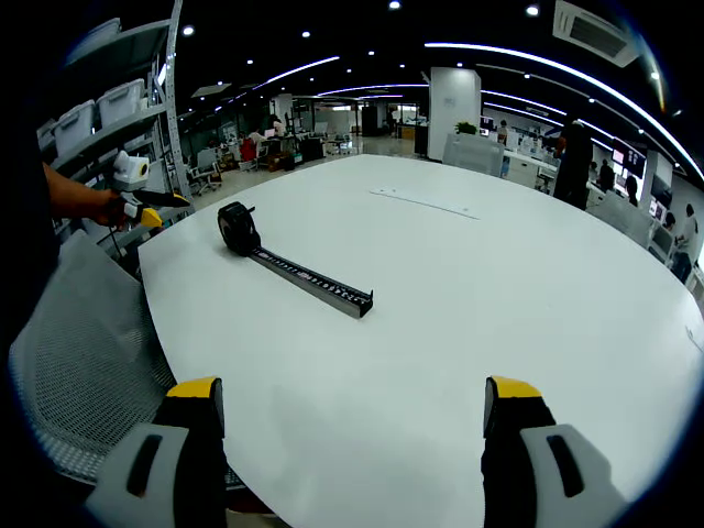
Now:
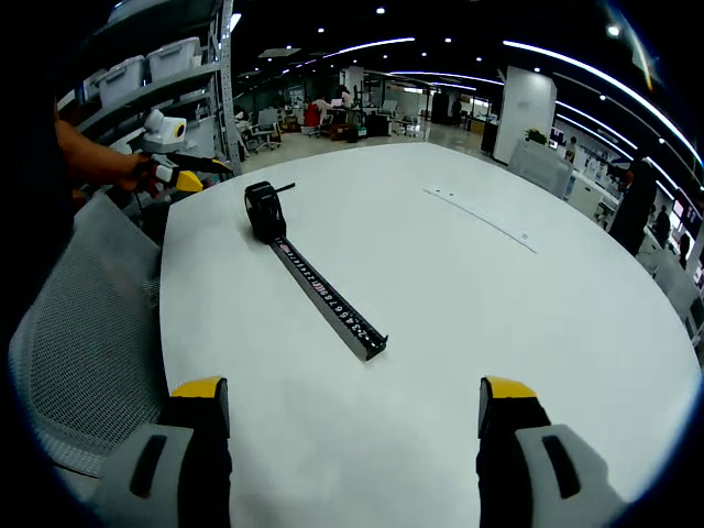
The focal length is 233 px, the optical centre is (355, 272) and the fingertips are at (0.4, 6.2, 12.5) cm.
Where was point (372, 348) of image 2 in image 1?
[362, 305]
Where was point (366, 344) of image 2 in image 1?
[357, 303]
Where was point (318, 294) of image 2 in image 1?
[304, 280]
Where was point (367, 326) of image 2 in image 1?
[353, 290]
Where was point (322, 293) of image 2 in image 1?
[308, 278]
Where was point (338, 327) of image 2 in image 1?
[328, 299]
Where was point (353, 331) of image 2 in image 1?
[343, 297]
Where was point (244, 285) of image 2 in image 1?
[234, 290]
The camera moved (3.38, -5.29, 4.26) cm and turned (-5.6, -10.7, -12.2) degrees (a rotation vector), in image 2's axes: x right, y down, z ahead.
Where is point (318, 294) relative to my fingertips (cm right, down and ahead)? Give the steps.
In image 1: (304, 280)
Lens distortion: small
Corrected for the turn = (304, 280) rotated by (5.6, 10.7, 12.2) degrees = (350, 251)
Disparity in y = 251 - 294 = -43 px
Pixels from centre = 251 - 272 = -21 px
Depth = (focal length * move down - pixels from centre * move ahead) / disparity = (233 * (-5.29) - (-21) * 4.26) / (-43) = (-1232.57 - (-89.46)) / (-43) = -1143.11 / (-43) = 26.6 cm
Right of the camera = (x - centre x) * depth / focal length = (318 - 355) * 26.6 / 233 = -4.2 cm
Down from the camera = (y - centre y) * depth / focal length = (294 - 272) * 26.6 / 233 = 2.5 cm
Offset = (right, down, depth) - fingertips = (-4.2, 2.5, 26.6) - (0.4, 6.2, 12.5) = (-4.6, -3.7, 14.1) cm
If I closed now, would that point be between the fingertips? no
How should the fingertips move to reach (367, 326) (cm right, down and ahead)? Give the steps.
In image 1: (353, 290)
Lens distortion: small
Corrected for the turn = (353, 290) rotated by (5.6, 10.7, 12.2) degrees = (395, 271)
Disparity in y = 271 - 326 = -55 px
Pixels from centre = 271 - 272 = -1 px
Depth = (focal length * move down - pixels from centre * move ahead) / disparity = (233 * (-5.29) - (-1) * 4.26) / (-55) = (-1232.57 - (-4.26)) / (-55) = -1228.31 / (-55) = 22.3 cm
Right of the camera = (x - centre x) * depth / focal length = (367 - 355) * 22.3 / 233 = 1.1 cm
Down from the camera = (y - centre y) * depth / focal length = (326 - 272) * 22.3 / 233 = 5.2 cm
Offset = (right, down, depth) - fingertips = (1.1, 5.2, 22.3) - (0.4, 6.2, 12.5) = (0.7, -1.0, 9.8) cm
If I closed now, would that point be between the fingertips? no
